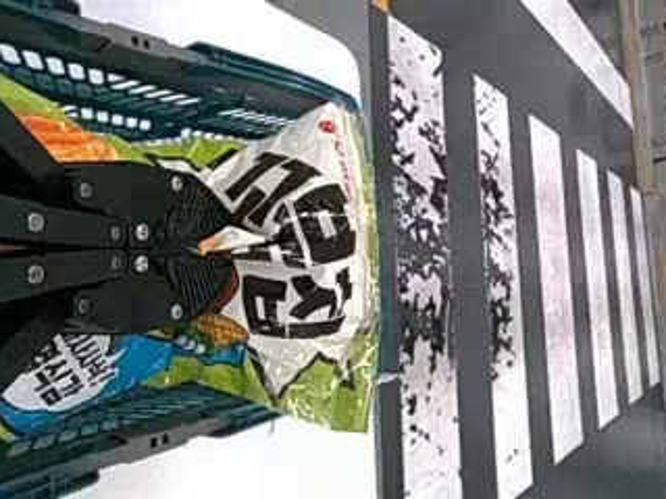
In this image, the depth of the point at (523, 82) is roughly 2.9 m.
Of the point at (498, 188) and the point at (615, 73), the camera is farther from the point at (615, 73).
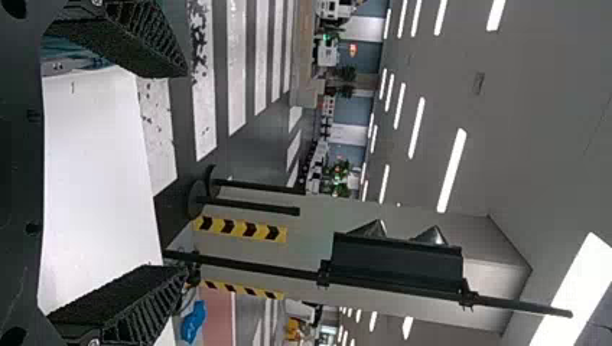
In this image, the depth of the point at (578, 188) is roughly 2.0 m.
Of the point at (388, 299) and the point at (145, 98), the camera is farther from the point at (388, 299).
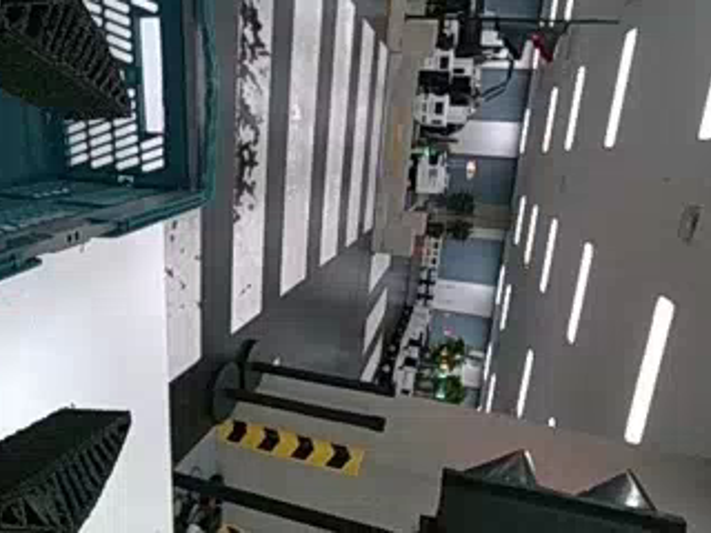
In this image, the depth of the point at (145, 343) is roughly 0.6 m.
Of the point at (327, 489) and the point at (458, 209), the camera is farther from the point at (458, 209).
